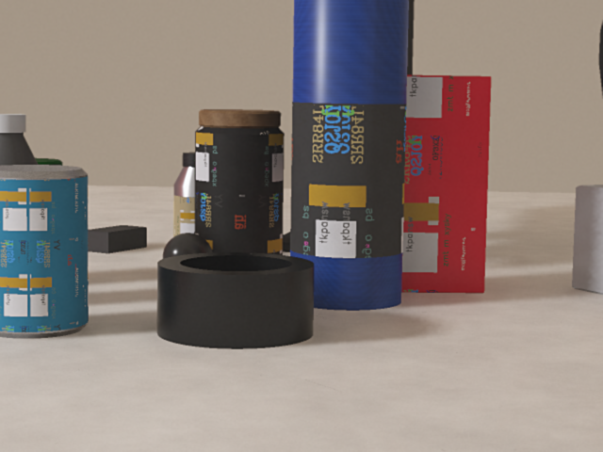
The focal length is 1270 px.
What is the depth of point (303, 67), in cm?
95.3
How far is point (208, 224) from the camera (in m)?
1.126
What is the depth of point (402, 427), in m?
0.632
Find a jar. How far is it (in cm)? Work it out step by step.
Position in the image: (239, 180)
Endpoints: (195, 181), (283, 182)
Size in the image = √((283 - 195)² + (182 - 181)²) = 88 px
True size ≈ 7.8 cm
Depth = focal length · true size / size in the image = 1270 · 7.8 / 88 = 112.6 cm
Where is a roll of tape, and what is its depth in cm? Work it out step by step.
Position in the image: (236, 299)
Endpoints: (157, 300), (313, 300)
Size in the image = 313 - 157 = 156 px
True size ≈ 10.3 cm
Depth = focal length · true size / size in the image = 1270 · 10.3 / 156 = 83.9 cm
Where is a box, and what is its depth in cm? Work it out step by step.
Position in the image: (446, 184)
Endpoints: (443, 292), (449, 75)
Size in the image = √((449 - 443)² + (292 - 75)²) = 217 px
True size ≈ 17.7 cm
Depth = focal length · true size / size in the image = 1270 · 17.7 / 217 = 103.6 cm
